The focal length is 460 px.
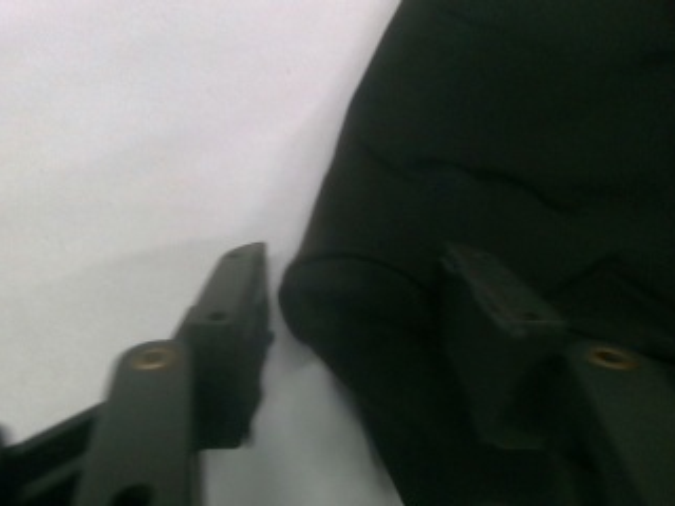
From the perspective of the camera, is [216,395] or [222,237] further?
[222,237]

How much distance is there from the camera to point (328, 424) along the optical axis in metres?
0.105

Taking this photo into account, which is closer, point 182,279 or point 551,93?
point 182,279

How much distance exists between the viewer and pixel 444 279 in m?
0.092

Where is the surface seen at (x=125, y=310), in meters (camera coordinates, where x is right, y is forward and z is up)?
(-0.047, 0.099, -0.013)

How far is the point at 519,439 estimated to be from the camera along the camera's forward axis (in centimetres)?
7.4

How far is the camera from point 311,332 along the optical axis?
0.089 meters

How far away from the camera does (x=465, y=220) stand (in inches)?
4.22

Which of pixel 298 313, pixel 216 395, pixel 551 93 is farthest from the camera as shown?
pixel 551 93

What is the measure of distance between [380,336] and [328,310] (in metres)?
0.012

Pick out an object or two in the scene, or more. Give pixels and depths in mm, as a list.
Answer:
- cloth (538, 167): 122 mm

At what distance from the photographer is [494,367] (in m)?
0.074

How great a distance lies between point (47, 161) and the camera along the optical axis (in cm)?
10.2

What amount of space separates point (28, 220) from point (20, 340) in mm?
27

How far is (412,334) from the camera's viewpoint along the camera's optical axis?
9.3 centimetres

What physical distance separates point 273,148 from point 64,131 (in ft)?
0.166

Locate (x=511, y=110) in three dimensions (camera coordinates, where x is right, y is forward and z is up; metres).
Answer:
(0.047, 0.128, 0.039)
